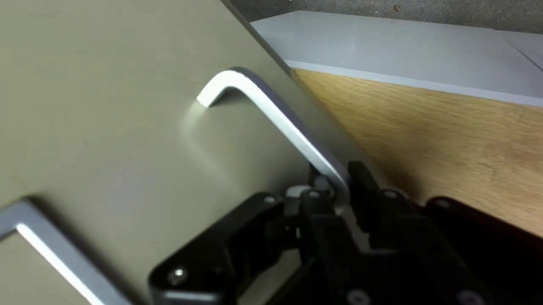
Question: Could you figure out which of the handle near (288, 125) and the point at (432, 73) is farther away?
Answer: the point at (432, 73)

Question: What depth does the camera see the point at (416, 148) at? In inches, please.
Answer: 14.2 in

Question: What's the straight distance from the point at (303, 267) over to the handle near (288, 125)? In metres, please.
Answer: 0.077 m

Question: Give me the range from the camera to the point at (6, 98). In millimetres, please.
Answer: 120 mm

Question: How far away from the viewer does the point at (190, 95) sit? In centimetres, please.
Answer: 17.0 cm

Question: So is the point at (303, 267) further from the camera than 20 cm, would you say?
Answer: no

